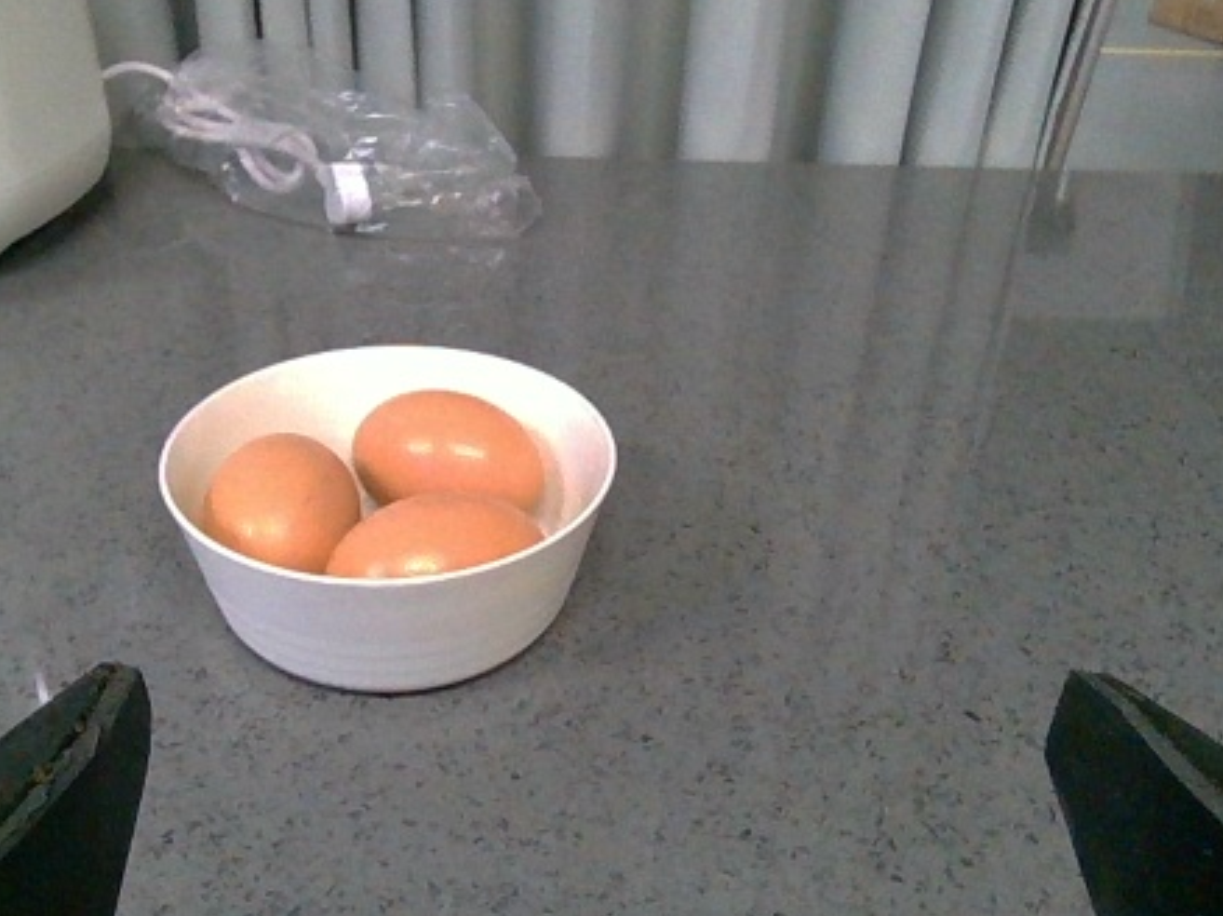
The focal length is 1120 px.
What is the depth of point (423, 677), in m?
0.270
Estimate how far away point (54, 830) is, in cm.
8.2
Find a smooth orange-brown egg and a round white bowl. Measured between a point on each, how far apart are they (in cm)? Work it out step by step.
Smooth orange-brown egg: pixel (423, 534), depth ≈ 26.6 cm
Round white bowl: pixel (392, 635), depth ≈ 25.6 cm
Difference in the image plane ≈ 2.3 cm
Depth difference = 26.6 - 25.6 = 1.0 cm
Total distance = sqrt(difference in the image plane^2 + depth difference^2) = sqrt(2.3^2 + 1.0^2) = 2.5 cm
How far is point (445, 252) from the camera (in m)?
0.554
